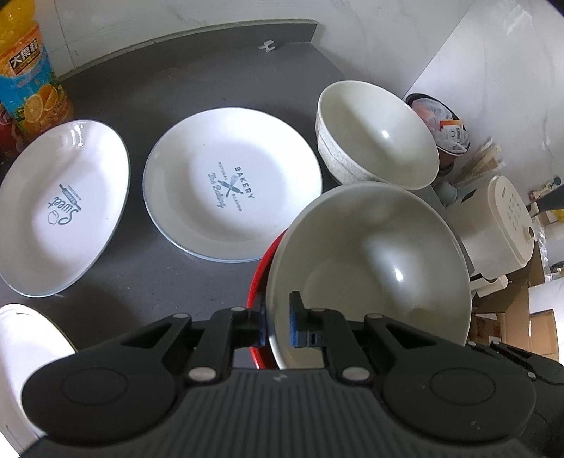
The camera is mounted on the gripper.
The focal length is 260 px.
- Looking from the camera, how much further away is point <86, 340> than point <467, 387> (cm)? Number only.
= 15.0
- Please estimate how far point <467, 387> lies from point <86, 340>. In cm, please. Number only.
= 29.1
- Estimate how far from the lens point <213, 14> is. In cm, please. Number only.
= 29.0
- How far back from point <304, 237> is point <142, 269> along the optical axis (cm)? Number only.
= 7.1
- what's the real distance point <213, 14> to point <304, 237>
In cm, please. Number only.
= 38.5
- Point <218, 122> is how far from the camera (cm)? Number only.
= 27.5
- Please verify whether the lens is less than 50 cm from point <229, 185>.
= Yes
